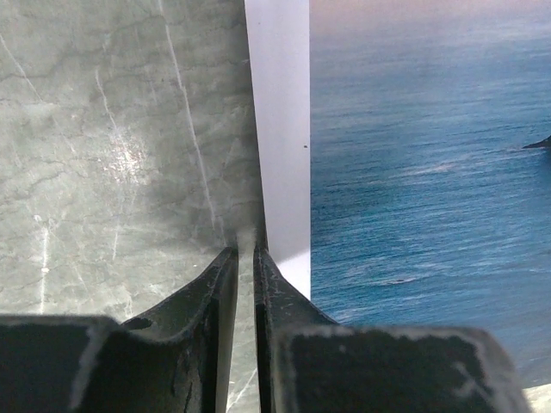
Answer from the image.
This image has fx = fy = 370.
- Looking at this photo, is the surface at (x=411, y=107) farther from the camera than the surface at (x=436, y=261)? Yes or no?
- No
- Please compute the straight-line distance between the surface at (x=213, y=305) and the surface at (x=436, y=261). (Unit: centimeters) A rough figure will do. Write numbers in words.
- Twelve centimetres
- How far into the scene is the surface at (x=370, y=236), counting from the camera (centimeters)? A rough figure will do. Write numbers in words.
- Fifteen centimetres
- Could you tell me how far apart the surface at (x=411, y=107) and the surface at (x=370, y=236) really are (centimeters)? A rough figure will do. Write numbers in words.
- Five centimetres
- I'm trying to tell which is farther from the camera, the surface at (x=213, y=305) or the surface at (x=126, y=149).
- The surface at (x=126, y=149)
